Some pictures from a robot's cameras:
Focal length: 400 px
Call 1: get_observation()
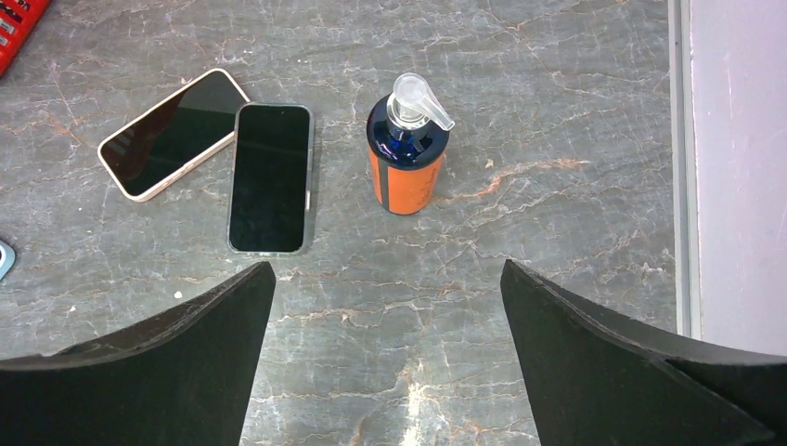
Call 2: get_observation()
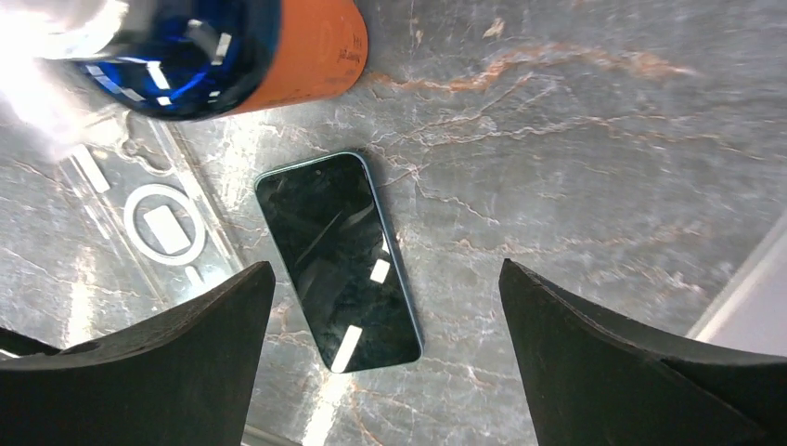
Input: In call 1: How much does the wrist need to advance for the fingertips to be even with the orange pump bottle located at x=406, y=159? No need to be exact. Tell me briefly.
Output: 0.12 m more.
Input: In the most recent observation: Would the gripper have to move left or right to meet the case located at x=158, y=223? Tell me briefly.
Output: Confirmed: left.
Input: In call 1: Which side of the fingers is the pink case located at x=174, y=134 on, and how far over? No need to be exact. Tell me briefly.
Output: 0.21 m left, more or less.
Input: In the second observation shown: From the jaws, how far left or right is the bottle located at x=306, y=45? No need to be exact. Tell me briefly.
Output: Estimate: 0.02 m left.
